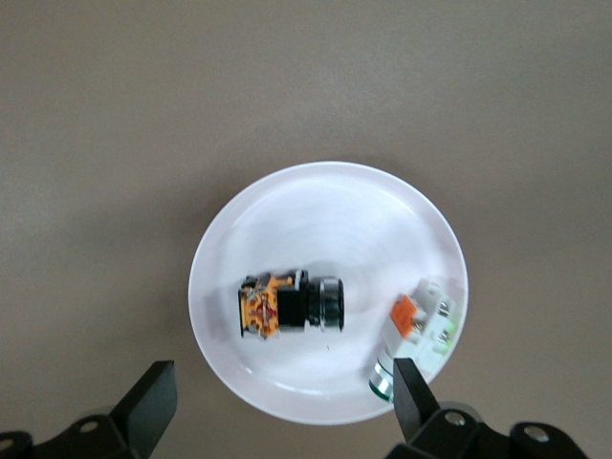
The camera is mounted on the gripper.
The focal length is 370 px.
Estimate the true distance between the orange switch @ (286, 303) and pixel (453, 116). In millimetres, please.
roughly 161 millimetres
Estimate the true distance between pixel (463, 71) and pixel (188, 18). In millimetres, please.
roughly 173 millimetres
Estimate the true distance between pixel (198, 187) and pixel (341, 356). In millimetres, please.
roughly 157 millimetres
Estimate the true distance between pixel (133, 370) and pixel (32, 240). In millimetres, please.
roughly 115 millimetres
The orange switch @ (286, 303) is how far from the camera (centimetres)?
Depth: 23.1 centimetres.
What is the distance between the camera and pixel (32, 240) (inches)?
It's 9.8 inches away.
